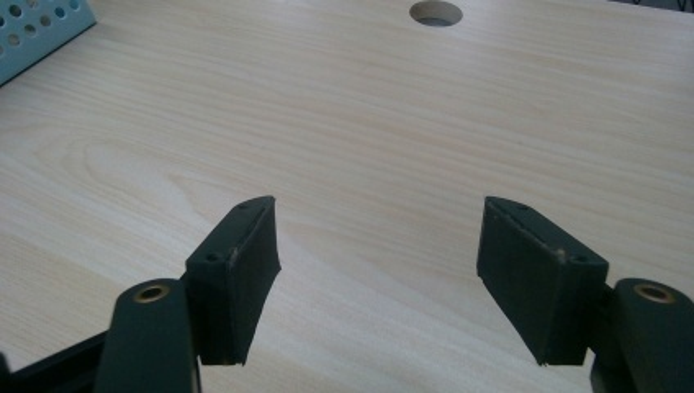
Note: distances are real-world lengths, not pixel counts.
(1) Give an estimate of the distance between point (90,115) and point (76,275). Roughly is fine. Write numbers in words.
Solution: one hundred thirty-three millimetres
(2) how far point (601,81) from point (464,277)
Roughly is fine. Write numbers in words.
Solution: two hundred twelve millimetres
(3) How far off is point (90,115) from whoever took this picture? Roughly is fine. Write numbers in words.
Solution: two hundred sixty millimetres
(4) Find the real distance, not the image one, between point (298,248) and point (608,226). Roughly is fine. Write numbers in words.
Solution: one hundred seventy-five millimetres
(5) How far from the camera would you say point (215,133) is? Roughly is fine. Write numbers in words.
Solution: two hundred forty-seven millimetres
(6) Compute the depth of point (608,226) in camera coordinates. Roughly is fine. Write numbers in words.
Solution: two hundred millimetres
